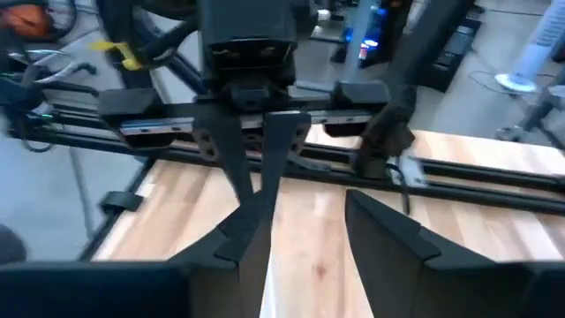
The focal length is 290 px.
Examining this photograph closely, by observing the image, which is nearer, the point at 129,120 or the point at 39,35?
the point at 129,120

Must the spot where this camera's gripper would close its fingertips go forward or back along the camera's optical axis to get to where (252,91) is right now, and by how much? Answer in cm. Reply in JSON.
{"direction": "forward", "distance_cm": 7.1}

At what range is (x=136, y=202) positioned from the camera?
1.368 feet

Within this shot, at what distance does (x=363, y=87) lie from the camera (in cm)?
19.2

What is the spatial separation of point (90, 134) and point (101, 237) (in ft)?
0.74

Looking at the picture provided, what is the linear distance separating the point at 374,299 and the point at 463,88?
101.78 inches

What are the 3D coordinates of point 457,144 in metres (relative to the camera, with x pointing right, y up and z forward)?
(0.348, 0.025, 0.563)

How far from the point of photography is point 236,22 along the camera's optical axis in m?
0.14

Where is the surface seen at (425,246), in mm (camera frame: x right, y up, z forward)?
(32, -20, 64)

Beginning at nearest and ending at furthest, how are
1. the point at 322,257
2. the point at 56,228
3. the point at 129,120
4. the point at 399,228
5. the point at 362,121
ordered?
the point at 399,228 < the point at 129,120 < the point at 362,121 < the point at 322,257 < the point at 56,228

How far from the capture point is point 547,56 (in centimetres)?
210.9

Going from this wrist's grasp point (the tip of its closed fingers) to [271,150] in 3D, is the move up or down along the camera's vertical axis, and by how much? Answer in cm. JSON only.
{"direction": "up", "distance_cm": 2.2}

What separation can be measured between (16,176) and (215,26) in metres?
1.73

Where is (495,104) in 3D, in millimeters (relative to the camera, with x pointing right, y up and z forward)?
(1539, 377, 2042)

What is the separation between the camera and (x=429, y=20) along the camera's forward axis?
341 millimetres

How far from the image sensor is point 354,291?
34.6cm

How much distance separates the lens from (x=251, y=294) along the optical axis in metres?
0.07

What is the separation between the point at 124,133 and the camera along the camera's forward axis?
18.6 cm

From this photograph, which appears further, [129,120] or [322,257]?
[322,257]

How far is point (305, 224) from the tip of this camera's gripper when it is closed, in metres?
0.31

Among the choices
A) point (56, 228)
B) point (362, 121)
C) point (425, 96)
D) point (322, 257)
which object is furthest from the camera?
point (425, 96)

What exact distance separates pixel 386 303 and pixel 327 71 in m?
2.29

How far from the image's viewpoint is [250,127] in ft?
0.62

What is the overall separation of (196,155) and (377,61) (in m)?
2.29

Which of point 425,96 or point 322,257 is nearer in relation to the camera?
point 322,257

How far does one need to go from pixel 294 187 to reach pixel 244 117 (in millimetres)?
294

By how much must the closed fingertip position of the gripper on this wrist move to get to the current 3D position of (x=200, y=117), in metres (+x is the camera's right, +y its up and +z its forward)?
(-0.061, 0.043, 0.070)
